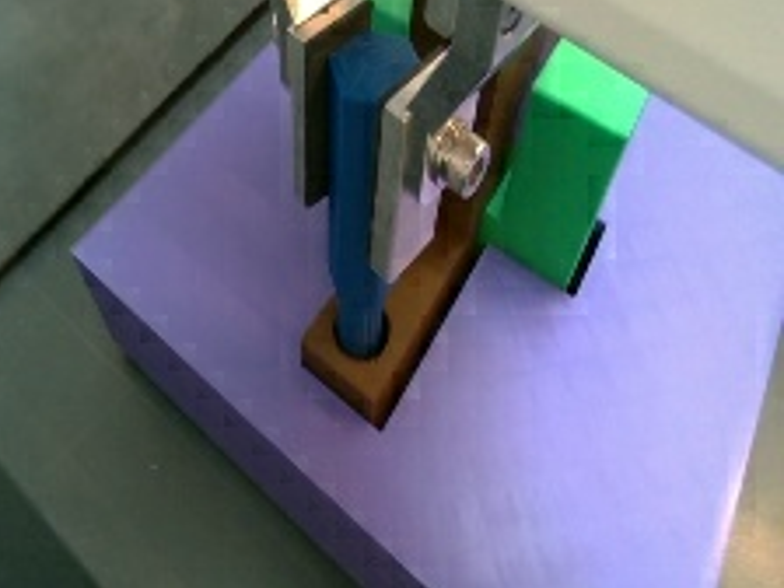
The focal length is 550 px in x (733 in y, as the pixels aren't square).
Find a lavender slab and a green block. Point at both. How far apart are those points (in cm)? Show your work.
Lavender slab: at (547, 502), depth ~ 16.7 cm
Green block: at (579, 120), depth ~ 16.3 cm
Offset across the image ~ 8.7 cm
Depth offset = 16.7 - 16.3 = 0.4 cm
Straight-line distance = sqrt(offset across the image**2 + depth offset**2) = sqrt(8.7**2 + 0.4**2) = 8.7 cm
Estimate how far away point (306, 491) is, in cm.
18.3
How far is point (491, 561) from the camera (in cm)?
16.0
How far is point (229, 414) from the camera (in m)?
0.194
